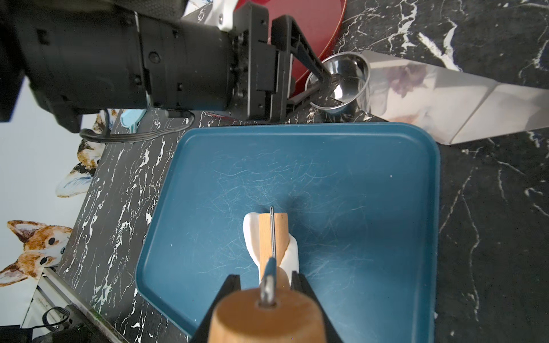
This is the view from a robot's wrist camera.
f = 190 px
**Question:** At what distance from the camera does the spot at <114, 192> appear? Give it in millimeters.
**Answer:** 471 mm.

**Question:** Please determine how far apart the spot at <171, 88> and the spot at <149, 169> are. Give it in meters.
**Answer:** 0.346 m.

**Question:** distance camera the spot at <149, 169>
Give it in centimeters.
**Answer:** 42.3 cm.

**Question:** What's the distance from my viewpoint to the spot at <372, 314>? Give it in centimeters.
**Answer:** 16.8 cm.

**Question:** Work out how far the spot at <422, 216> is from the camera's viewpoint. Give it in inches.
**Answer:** 6.8 in.

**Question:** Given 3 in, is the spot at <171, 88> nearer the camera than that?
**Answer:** No.

